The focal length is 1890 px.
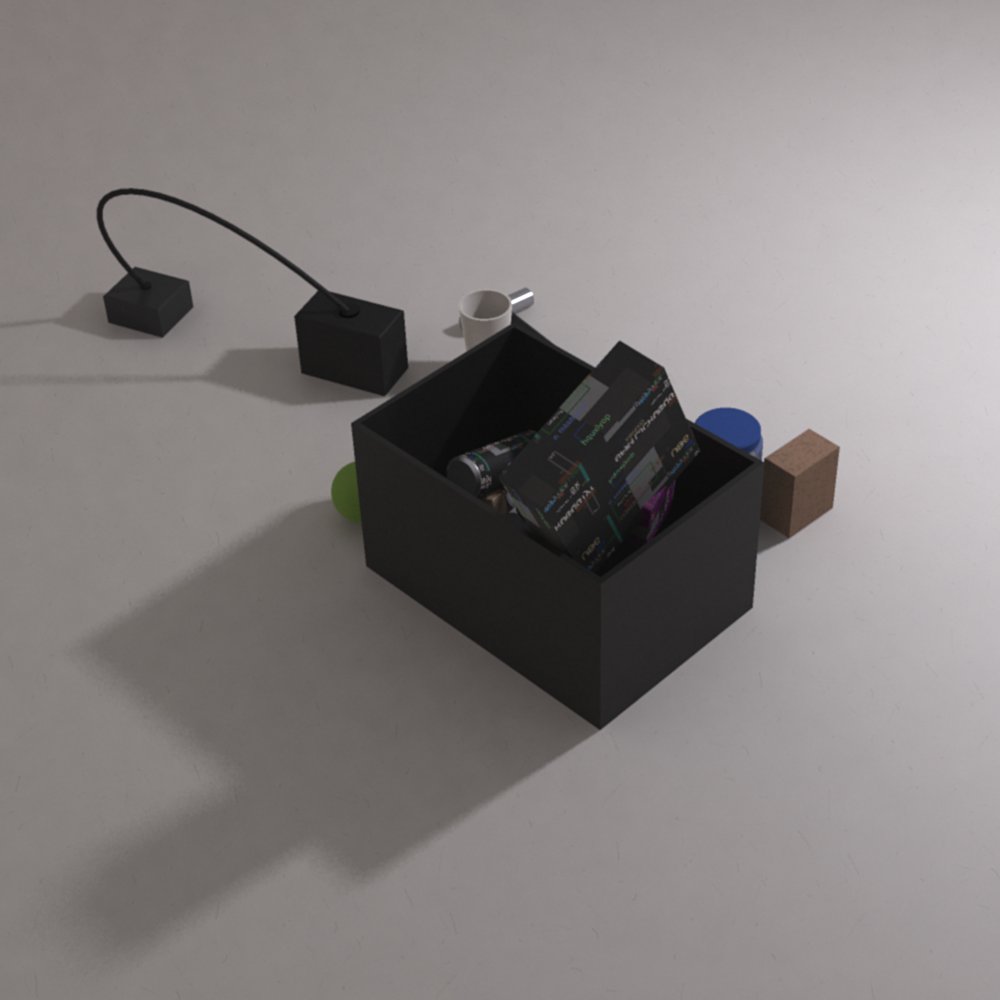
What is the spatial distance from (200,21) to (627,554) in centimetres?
155.5

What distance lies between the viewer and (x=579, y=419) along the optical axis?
1.90 m

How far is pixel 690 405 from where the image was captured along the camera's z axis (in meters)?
2.47

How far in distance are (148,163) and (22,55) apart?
17.86 inches

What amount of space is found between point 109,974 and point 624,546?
2.603 ft

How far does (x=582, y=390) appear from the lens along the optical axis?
1.92m

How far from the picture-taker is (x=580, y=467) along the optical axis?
188.2 cm

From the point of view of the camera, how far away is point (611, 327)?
2.61 meters

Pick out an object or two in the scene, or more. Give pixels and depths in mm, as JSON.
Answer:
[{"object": "box", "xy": [799, 483], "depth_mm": 2226}]

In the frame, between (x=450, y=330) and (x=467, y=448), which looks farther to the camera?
(x=450, y=330)

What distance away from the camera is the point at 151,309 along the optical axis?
2593mm

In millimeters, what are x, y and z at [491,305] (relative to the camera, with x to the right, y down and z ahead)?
(-11, -257, 2504)

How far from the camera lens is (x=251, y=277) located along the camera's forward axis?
107.36 inches

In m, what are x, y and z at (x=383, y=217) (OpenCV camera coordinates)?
(-0.174, -0.423, 2.835)

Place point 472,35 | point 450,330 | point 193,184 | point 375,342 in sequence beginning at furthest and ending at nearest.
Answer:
point 472,35 > point 193,184 > point 450,330 > point 375,342

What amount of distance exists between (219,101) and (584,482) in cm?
147.2

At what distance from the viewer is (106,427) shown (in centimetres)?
247.8

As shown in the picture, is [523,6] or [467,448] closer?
[467,448]
